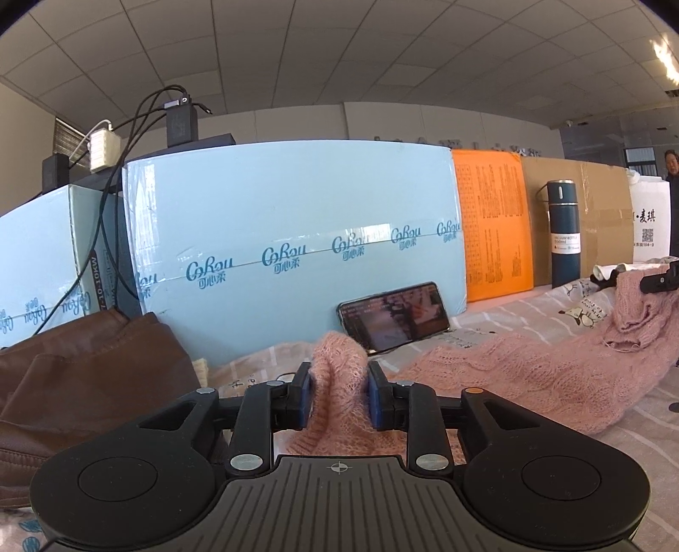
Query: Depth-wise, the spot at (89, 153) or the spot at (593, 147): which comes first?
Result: The spot at (89, 153)
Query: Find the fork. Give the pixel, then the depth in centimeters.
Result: No fork in this image
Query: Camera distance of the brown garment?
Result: 19.8 centimetres
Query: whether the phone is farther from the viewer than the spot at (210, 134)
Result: No
